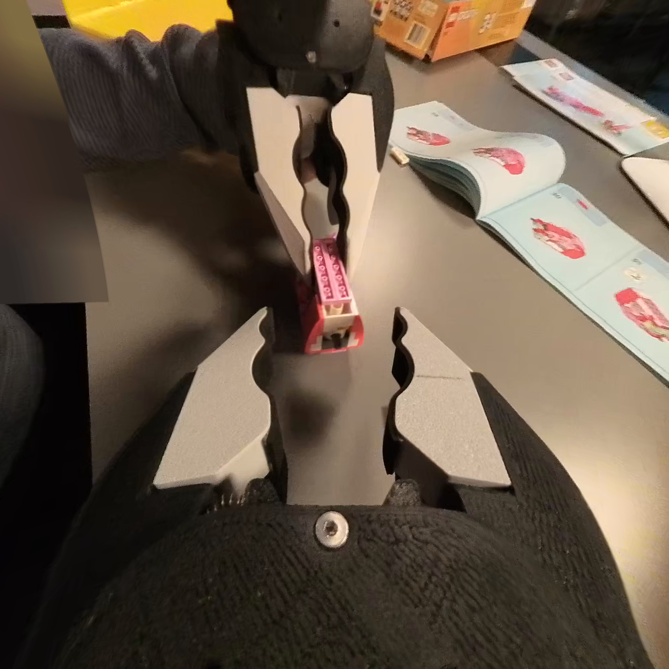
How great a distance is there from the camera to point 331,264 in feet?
0.522

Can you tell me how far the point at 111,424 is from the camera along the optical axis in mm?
155

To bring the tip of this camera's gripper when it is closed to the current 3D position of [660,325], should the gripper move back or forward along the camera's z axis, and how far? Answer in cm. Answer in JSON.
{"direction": "forward", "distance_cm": 7.0}

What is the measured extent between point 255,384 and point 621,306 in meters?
0.298

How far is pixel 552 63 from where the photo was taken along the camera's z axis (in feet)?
1.512

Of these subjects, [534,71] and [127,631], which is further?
[534,71]

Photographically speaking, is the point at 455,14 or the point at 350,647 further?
the point at 455,14

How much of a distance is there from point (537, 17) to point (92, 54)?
410.4 centimetres

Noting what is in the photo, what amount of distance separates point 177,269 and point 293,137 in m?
0.125

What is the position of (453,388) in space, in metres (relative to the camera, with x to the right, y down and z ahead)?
(0.036, 0.016, 0.085)

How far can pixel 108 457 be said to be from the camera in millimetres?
147

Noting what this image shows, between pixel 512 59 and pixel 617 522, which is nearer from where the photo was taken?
pixel 617 522

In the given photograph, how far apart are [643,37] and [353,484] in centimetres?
473.3

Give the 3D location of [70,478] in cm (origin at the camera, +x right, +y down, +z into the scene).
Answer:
(-21.1, 11.5, 22.5)

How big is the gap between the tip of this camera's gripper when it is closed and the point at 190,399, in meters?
0.089

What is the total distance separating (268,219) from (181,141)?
0.326 feet

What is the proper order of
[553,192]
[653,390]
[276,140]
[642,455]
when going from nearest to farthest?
1. [276,140]
2. [642,455]
3. [653,390]
4. [553,192]

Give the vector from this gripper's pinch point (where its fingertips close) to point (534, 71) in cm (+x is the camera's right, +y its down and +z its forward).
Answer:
(31.3, -39.8, 28.6)

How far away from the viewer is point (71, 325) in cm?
27.5

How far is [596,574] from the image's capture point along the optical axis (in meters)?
0.048

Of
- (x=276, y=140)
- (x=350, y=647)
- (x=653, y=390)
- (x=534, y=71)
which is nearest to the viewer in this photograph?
(x=350, y=647)

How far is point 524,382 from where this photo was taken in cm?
19.0

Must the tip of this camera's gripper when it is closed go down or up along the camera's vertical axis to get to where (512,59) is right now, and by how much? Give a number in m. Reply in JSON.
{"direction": "up", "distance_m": 0.441}

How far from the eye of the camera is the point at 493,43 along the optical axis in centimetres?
48.3

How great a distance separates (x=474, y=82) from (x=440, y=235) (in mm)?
342

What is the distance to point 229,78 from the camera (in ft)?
0.457

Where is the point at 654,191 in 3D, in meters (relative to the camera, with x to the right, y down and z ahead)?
(0.352, -0.157, 0.309)
